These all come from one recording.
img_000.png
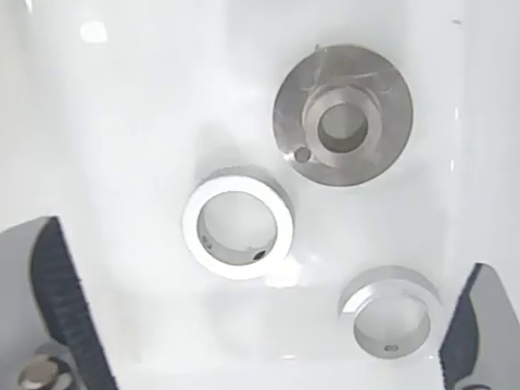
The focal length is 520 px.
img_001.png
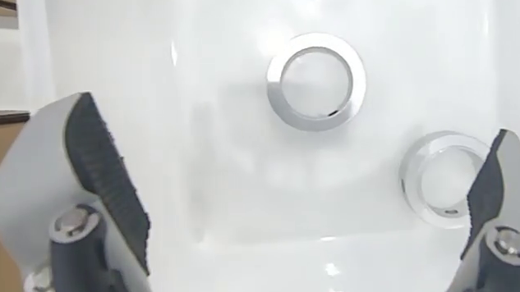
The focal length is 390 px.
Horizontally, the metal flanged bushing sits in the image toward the right.
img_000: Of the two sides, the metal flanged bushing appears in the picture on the right.
